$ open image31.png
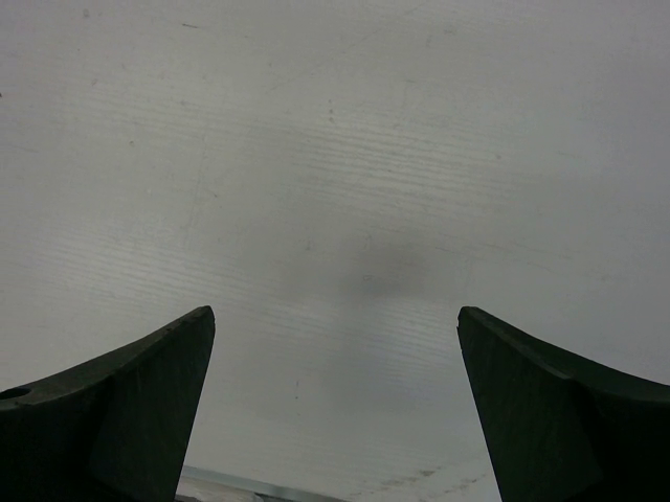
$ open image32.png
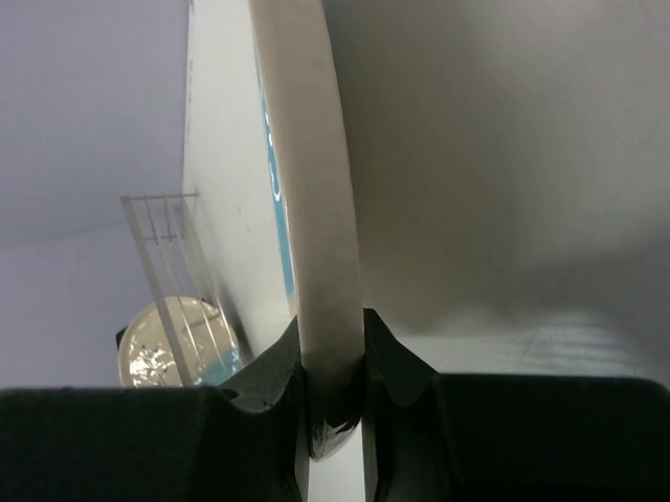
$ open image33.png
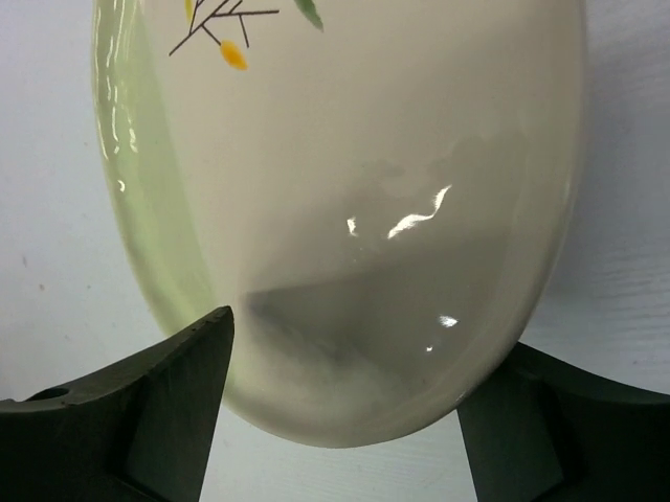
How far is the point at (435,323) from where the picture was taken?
12.5 cm.
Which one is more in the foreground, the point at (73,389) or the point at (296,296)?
The point at (73,389).
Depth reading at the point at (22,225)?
32.8 cm.
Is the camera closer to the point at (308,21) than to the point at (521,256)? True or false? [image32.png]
True.
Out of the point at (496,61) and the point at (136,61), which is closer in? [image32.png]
The point at (496,61).
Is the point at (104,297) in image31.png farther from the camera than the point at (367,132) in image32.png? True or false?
True.
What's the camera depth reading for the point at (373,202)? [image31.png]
24.3 cm.
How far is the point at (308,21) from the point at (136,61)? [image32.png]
44.8 cm.
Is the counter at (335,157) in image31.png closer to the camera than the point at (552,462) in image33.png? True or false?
False.
